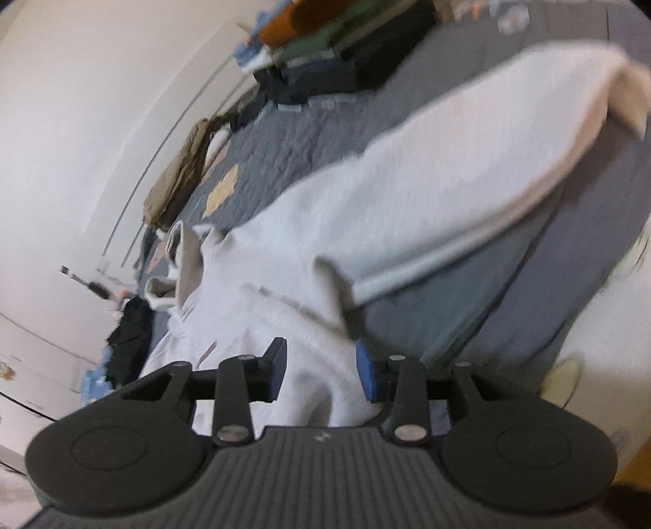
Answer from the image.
Q1. Tell me how far into the scene point (377,516) sits, measured from the camera. (in mm) Leave out the unit.
A1. 35

Q2. Can you see a black garment?
A2. yes

Q3. farther from camera: point (477,315) or point (360,333)?
A3. point (360,333)

